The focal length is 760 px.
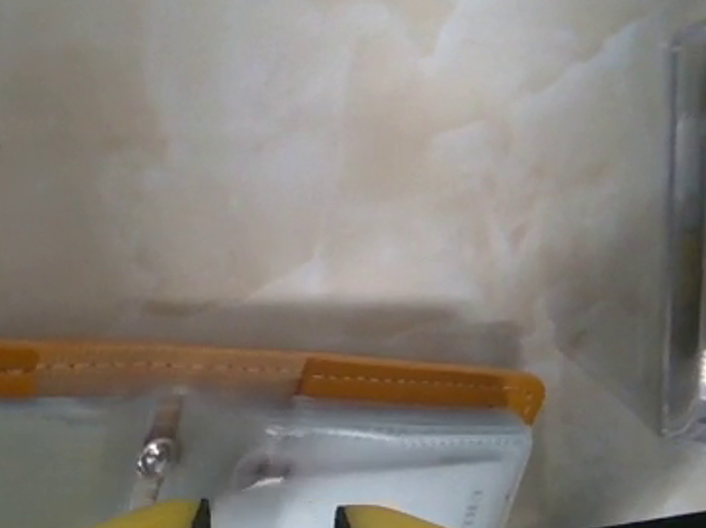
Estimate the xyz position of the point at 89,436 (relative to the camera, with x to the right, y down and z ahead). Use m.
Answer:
(-0.036, 0.024, 0.102)

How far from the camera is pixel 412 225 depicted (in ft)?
0.430

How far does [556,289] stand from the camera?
161 mm

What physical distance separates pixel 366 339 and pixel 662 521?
84mm

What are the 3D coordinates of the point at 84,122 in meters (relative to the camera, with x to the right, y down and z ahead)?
(-0.033, -0.017, 0.091)

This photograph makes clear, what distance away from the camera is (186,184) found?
10.2 cm

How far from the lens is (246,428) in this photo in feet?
0.328

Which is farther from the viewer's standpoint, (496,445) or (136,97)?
(496,445)

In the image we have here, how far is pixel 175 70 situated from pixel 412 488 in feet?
0.236

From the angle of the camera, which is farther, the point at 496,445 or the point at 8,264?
the point at 496,445

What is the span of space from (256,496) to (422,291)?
0.166 feet

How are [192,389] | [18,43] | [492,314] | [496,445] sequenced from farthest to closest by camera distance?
[492,314] > [496,445] > [192,389] > [18,43]

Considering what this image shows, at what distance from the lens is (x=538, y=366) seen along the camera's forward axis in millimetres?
165

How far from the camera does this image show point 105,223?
96 mm

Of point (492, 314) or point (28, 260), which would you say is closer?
point (28, 260)

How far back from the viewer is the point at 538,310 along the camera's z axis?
15.9 centimetres

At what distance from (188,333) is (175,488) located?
0.071 feet

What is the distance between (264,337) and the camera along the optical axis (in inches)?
4.60

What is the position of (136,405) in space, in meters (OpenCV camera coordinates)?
(-0.031, 0.020, 0.105)

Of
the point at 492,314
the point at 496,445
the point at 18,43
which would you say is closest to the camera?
the point at 18,43

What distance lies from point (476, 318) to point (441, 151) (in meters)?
0.035

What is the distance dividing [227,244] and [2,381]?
36 millimetres

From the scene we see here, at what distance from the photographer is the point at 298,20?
0.107m
